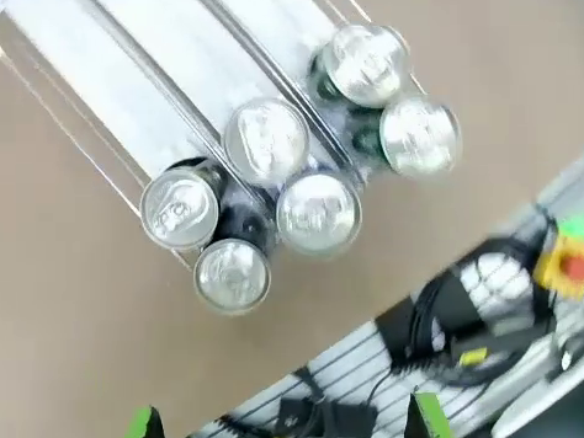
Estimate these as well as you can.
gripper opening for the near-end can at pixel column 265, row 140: 5 centimetres
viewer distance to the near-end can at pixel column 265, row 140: 25 centimetres
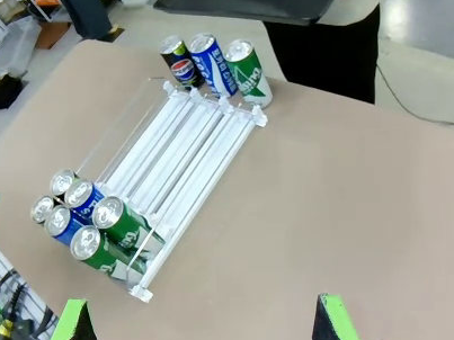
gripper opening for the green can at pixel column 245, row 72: 5 centimetres
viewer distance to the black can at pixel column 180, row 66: 78 centimetres
